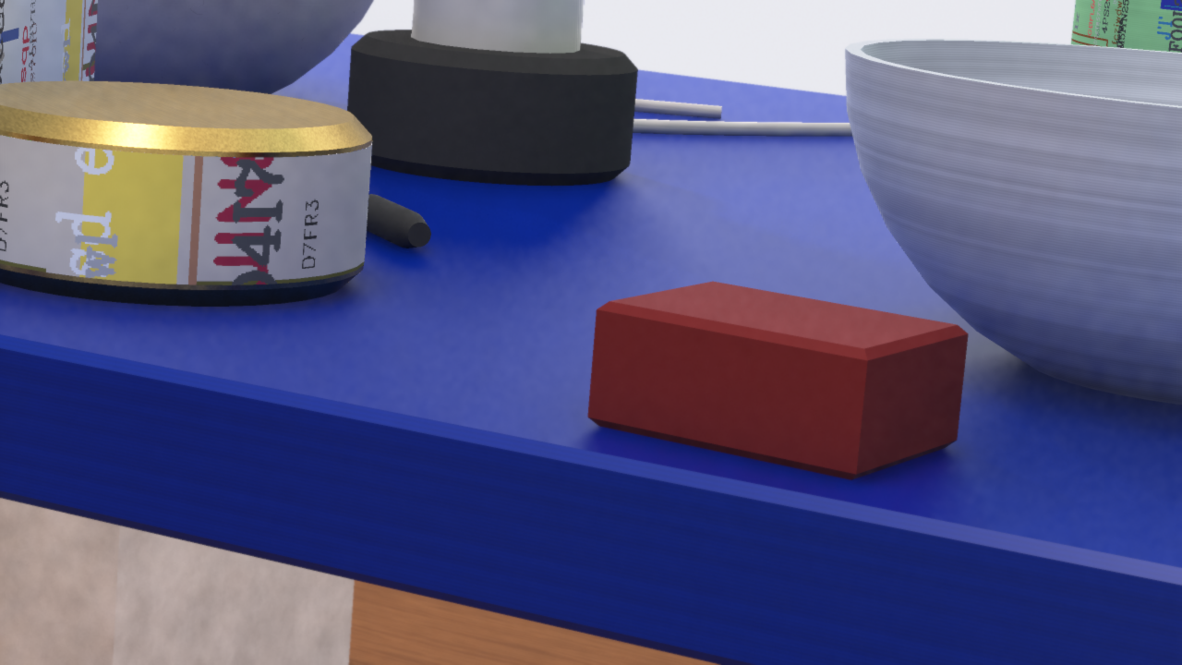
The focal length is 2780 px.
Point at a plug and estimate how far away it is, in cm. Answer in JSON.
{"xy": [396, 223], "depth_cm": 62.9}
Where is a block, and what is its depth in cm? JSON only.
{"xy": [777, 378], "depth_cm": 44.2}
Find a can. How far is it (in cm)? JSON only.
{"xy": [179, 194], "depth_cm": 53.2}
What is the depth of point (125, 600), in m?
2.238
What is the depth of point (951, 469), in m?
0.452
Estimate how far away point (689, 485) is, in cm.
43.5
